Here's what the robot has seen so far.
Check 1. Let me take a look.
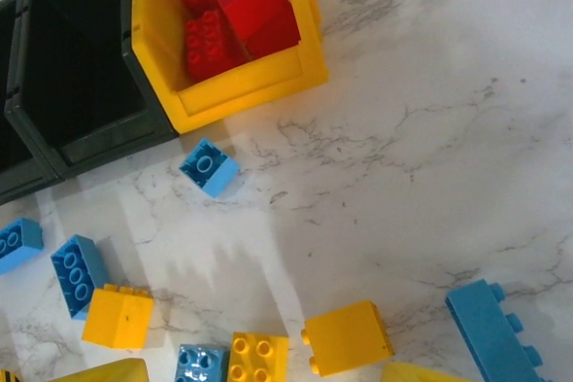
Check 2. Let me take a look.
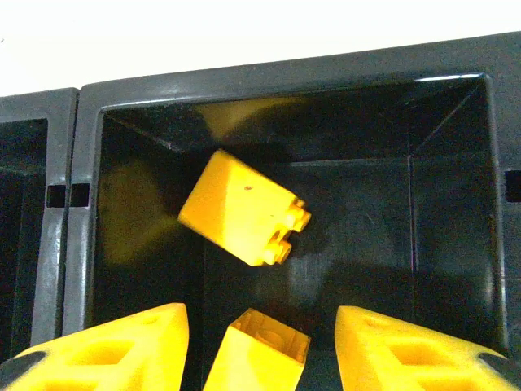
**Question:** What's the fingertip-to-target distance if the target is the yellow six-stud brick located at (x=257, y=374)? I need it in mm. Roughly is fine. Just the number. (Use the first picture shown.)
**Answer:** 143

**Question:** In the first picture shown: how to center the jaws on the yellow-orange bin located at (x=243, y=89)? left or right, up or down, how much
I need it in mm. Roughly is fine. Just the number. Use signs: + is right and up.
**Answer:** (-16, 52)

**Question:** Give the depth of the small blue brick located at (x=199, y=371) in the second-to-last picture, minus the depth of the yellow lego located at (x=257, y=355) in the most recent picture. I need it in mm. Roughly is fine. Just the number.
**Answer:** 124

